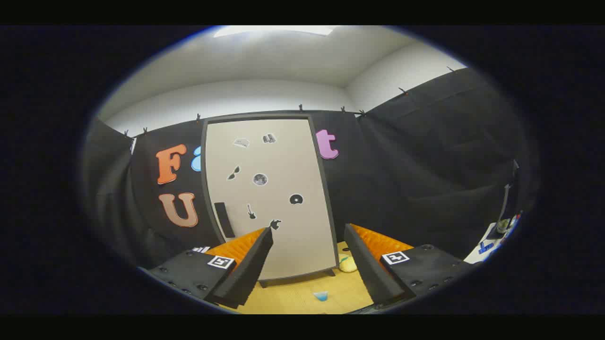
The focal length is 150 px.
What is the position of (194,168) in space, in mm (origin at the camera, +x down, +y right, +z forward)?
(-66, -818, 928)

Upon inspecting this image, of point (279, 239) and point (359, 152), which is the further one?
point (359, 152)

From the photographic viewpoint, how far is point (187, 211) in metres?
0.84

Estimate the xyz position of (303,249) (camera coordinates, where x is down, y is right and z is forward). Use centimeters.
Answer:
(29.8, -1.1, 49.2)

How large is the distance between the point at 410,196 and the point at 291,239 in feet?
2.85

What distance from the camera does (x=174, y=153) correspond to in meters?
0.87

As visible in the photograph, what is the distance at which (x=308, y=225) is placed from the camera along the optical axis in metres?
0.50

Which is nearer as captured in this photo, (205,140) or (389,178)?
(205,140)

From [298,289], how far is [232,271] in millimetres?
703

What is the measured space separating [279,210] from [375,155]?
104.3cm

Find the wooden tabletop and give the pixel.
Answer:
(302,295)

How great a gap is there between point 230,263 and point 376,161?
1.31 meters

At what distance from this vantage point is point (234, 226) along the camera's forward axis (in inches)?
16.46

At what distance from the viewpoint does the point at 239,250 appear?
99 mm

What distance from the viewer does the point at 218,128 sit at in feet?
1.44

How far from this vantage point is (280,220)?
469 mm

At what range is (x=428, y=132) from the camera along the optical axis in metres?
0.72

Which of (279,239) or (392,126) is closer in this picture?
(279,239)
